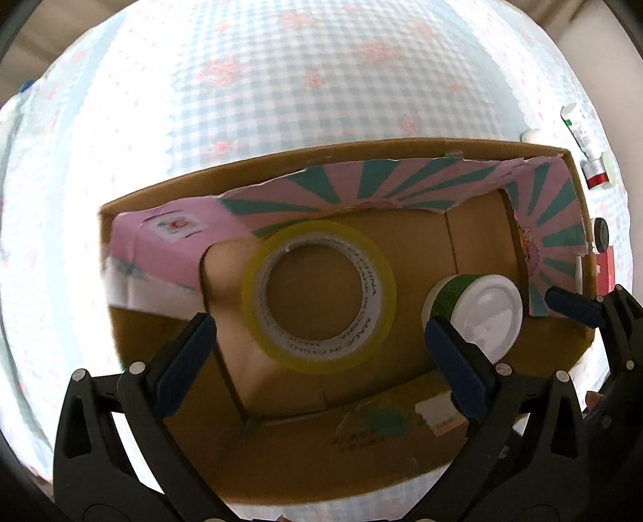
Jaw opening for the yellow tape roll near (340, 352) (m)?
0.099

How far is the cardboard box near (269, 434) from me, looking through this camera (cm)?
14.8

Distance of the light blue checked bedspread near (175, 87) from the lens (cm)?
19.9

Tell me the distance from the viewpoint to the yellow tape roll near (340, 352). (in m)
0.152

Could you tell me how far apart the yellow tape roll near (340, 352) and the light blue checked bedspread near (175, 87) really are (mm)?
311

